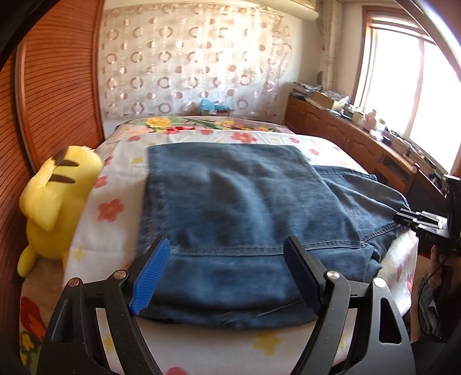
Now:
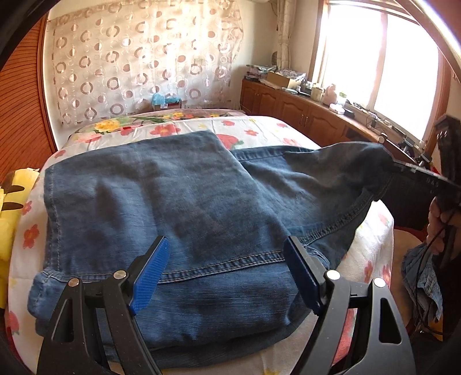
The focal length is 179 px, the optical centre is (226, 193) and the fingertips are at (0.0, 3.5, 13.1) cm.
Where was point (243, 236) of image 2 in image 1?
[332, 226]
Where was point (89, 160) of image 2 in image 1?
[202, 150]
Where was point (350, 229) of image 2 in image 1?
[389, 236]
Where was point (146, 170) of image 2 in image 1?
[254, 169]
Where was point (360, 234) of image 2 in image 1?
[395, 243]
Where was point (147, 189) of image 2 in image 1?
[256, 184]
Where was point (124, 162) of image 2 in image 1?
[234, 158]
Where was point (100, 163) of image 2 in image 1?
[212, 155]
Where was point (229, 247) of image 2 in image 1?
[325, 231]
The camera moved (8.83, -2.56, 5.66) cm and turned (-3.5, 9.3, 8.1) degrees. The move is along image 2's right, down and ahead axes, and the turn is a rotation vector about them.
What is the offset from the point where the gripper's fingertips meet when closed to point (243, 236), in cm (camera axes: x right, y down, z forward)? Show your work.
Same point in image 1: (332, 226)
Lens distortion: too large to triangulate
Estimated depth ≈ 15.9 cm
Right of the camera = (x - centre x) · depth / focal length = (243 - 226) · 15.9 / 179 = 1.5 cm
Down from the camera = (y - centre y) · depth / focal length = (236 - 193) · 15.9 / 179 = 3.8 cm
Offset = (right, down, depth) - fingertips = (1.5, 3.8, 15.9) - (0.0, 3.5, 13.1) = (1.5, 0.3, 2.8) cm
Between the fingers? no
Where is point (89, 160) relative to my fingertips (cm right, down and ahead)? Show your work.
Same point in image 1: (202, 150)
Lens distortion: too large to triangulate
Estimated depth ≈ 17.6 cm
Right of the camera ≈ -17.4 cm
Down from the camera ≈ -4.3 cm
Offset = (right, down, depth) - fingertips = (-17.4, -4.3, 17.6) - (0.0, 3.5, 13.1) = (-17.4, -7.8, 4.5) cm
Between the fingers? no
